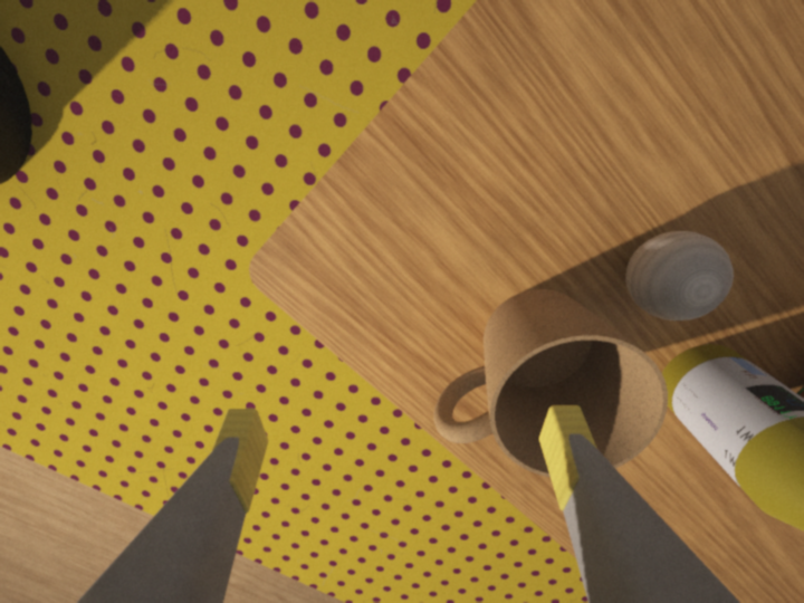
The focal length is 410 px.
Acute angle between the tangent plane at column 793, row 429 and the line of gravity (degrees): 0°
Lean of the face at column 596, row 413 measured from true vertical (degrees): 5°
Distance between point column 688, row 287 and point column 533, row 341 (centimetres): 7.5 cm
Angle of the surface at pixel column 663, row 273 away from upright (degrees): 41°
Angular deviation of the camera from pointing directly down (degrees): 22°
